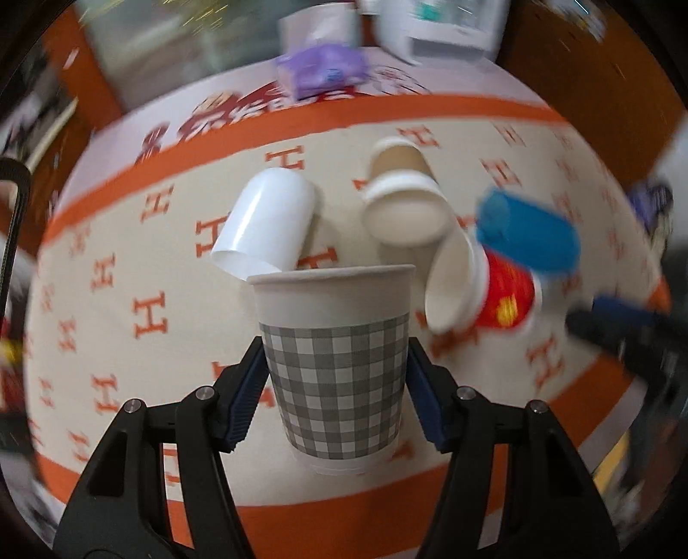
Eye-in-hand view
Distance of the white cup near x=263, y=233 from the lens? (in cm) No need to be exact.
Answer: 19
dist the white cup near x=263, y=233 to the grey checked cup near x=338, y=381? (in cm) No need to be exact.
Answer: 13
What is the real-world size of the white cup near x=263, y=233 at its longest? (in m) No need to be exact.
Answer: 0.11
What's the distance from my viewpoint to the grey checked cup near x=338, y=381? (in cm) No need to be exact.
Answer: 8
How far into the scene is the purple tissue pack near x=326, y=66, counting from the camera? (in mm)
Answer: 329
